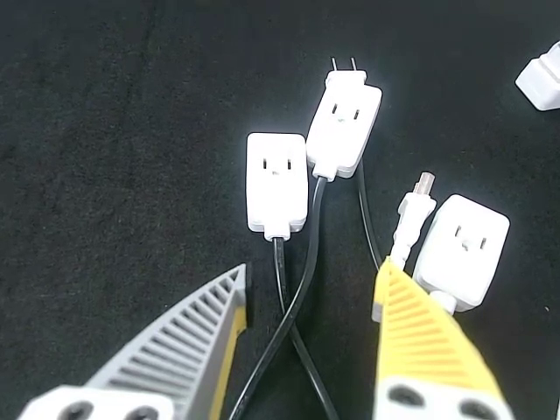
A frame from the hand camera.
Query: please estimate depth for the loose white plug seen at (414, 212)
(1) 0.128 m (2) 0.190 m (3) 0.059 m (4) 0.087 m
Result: (2)
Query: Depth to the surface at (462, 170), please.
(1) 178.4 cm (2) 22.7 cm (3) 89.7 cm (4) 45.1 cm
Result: (2)
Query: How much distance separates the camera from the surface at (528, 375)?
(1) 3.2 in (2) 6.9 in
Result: (2)
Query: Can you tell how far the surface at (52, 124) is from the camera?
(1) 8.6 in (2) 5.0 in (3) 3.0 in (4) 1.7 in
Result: (1)
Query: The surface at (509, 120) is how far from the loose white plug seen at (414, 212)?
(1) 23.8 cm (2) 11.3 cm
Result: (2)
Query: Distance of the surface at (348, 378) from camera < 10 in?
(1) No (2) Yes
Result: (2)
